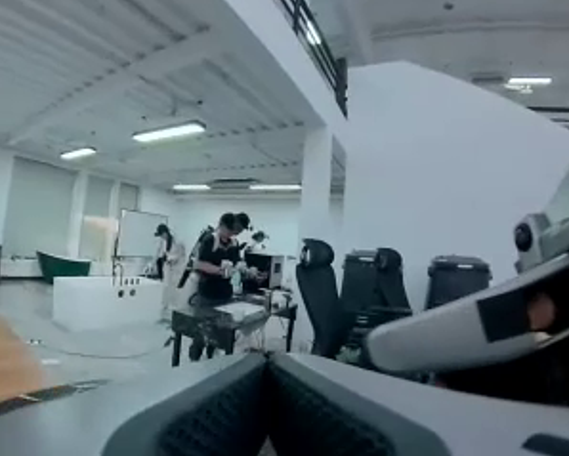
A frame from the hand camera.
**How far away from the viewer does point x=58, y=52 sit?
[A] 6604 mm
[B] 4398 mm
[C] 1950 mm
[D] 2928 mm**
[C]

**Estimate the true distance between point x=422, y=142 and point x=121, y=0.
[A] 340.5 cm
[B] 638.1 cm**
[A]

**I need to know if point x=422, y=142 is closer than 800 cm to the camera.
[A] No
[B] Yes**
[B]

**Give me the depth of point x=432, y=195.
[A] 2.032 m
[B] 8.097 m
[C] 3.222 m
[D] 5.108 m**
[C]

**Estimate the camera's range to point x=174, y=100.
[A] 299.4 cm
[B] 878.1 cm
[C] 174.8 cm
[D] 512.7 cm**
[A]

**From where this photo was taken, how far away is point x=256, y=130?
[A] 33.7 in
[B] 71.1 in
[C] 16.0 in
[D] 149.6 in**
[D]

